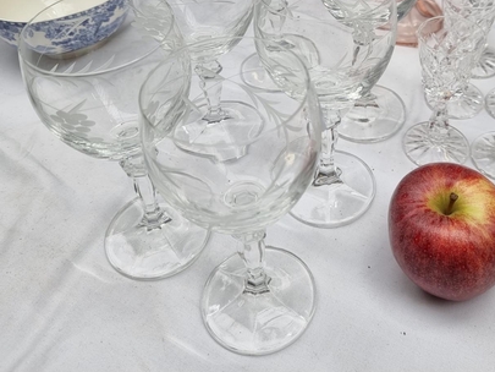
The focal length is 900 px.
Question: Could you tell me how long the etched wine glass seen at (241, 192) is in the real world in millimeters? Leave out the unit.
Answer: 157

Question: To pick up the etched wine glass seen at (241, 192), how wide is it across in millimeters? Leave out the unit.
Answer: 78

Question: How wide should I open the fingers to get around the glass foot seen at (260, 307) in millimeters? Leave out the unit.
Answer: 66

